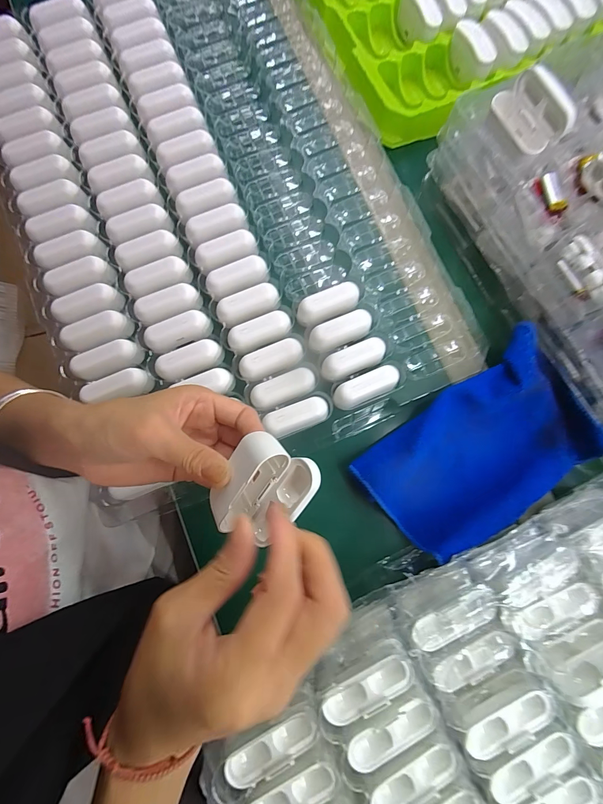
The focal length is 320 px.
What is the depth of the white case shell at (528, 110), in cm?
27.7
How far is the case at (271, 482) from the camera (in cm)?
19.4
